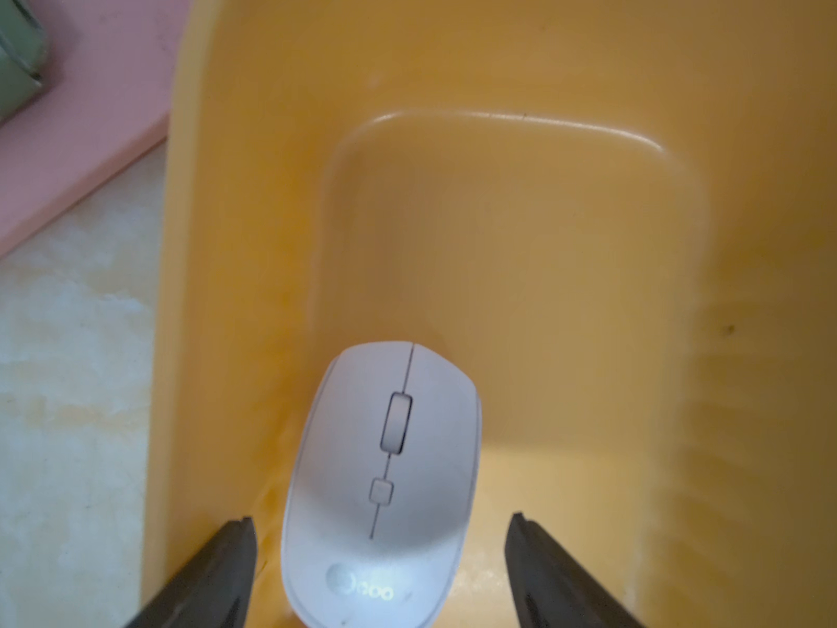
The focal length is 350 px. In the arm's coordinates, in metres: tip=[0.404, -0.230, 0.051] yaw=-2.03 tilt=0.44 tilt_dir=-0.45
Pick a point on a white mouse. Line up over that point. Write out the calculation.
White mouse: pixel (384, 478)
Where the gripper would land: (369, 512)
Gap right in the picture ≈ 0.005 m
Gap up in the picture ≈ 0.009 m
Picture right, in the arm's axes = (cos(yaw), sin(yaw)) = (cos(-2.03), sin(-2.03)) = (-0.443, -0.896)
Picture up, in the arm's axes = (-sin(yaw), cos(yaw)) = (0.896, -0.443)
Move = gap right × picture right + gap up × picture up = 0.005 × (-0.443, -0.896) + 0.009 × (0.896, -0.443) = (0.006, -0.008) m
New position = tip + move = (0.404, -0.230) + (0.006, -0.008) = (0.410, -0.238) m
Length of the move = √(0.006² + (-0.008)²) = 0.010 m
Lined up before moving (within 0.02 m)? 0.010 < 0.02, so yes
